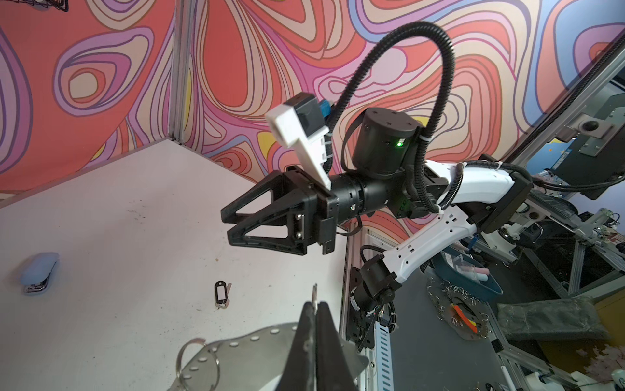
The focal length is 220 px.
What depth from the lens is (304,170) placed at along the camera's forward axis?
0.259m

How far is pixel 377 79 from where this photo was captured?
607mm

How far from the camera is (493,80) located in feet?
1.838

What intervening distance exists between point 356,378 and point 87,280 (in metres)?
0.531

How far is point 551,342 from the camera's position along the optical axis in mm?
1808

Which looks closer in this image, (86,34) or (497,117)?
(86,34)

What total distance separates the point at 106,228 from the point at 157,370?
300 mm

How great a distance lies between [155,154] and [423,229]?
2.616ft

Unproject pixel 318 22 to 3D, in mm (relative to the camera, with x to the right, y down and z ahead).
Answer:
(11, -418, 576)

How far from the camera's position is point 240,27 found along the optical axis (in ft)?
2.039

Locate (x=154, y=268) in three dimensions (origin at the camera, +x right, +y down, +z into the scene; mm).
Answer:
(-323, 145, 443)

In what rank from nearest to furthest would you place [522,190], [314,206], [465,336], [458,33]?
[314,206]
[522,190]
[458,33]
[465,336]

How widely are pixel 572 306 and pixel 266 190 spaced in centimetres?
275.0

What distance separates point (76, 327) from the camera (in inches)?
13.29

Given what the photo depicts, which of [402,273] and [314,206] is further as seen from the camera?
[402,273]

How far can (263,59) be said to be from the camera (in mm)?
646

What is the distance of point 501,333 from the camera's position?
71.0 centimetres
